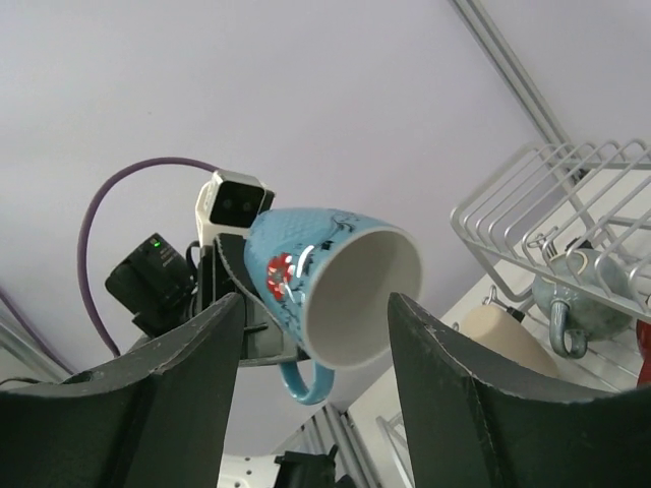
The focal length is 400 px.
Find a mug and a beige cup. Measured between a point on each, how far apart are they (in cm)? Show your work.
Mug: pixel (323, 266), depth ≈ 18.4 cm
Beige cup: pixel (489, 325), depth ≈ 43.8 cm
Difference in the image plane ≈ 19.8 cm
Depth difference = 43.8 - 18.4 = 25.4 cm
Straight-line distance = sqrt(difference in the image plane^2 + depth difference^2) = sqrt(19.8^2 + 25.4^2) = 32.2 cm
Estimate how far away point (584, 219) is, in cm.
53.0
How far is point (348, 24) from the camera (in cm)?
72.2
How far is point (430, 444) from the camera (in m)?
0.10
